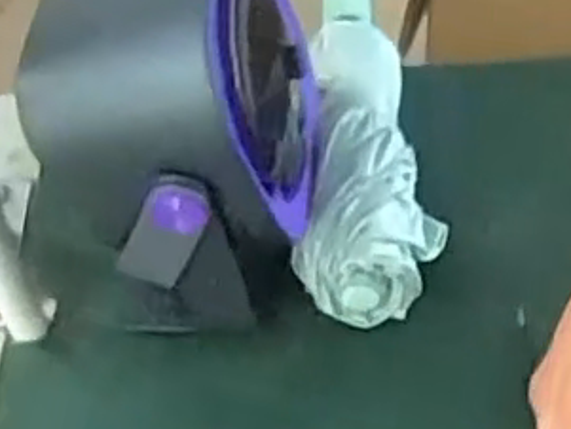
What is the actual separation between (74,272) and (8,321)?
48 mm

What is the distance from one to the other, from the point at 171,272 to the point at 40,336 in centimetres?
10.0

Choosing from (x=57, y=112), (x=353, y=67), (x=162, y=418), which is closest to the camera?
(x=57, y=112)

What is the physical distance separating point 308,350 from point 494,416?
0.108m

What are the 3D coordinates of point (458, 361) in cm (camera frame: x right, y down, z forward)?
(9.5, 8.1, 61.3)

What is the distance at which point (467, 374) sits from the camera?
0.611 metres

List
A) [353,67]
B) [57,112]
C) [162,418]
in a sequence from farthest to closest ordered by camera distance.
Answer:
[353,67] → [162,418] → [57,112]

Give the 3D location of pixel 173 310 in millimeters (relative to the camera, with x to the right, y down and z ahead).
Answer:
(-60, 52, 622)

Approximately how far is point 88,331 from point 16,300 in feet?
0.162

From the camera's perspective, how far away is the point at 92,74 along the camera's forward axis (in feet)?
1.780

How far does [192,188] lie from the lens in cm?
51.9

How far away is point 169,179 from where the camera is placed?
51.8 centimetres

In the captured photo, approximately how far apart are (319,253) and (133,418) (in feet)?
0.438

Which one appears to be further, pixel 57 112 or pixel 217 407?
pixel 217 407

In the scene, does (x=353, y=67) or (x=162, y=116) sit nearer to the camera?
(x=162, y=116)

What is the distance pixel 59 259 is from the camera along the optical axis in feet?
2.174

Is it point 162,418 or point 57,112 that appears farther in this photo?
point 162,418

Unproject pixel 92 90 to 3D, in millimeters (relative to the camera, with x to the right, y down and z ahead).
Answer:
(-90, -58, 546)

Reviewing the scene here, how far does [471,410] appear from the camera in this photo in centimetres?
60.5

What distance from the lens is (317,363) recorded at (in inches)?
24.05

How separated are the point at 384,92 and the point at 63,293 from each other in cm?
21.8

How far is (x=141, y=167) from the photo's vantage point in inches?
22.23

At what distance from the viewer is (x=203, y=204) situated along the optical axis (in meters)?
0.523
